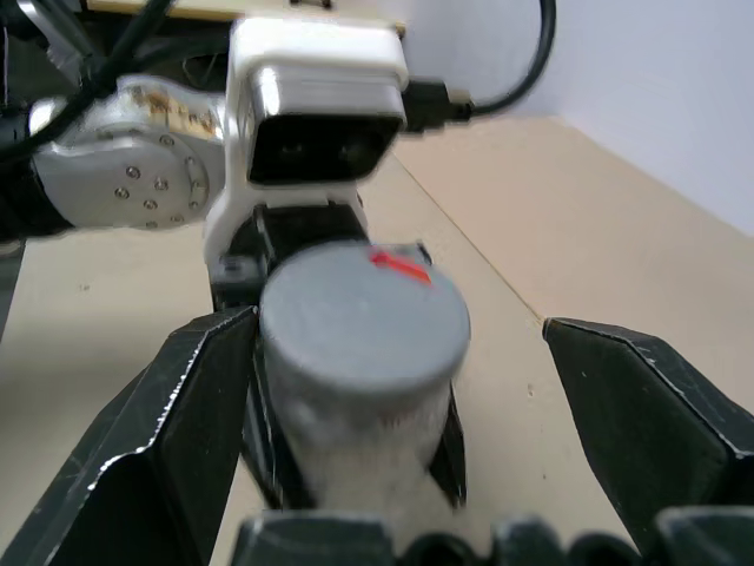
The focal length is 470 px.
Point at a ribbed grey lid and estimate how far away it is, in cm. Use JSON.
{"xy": [355, 324], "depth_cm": 9.3}
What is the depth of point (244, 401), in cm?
8.7
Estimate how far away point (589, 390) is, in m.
0.086
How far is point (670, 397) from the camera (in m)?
0.066
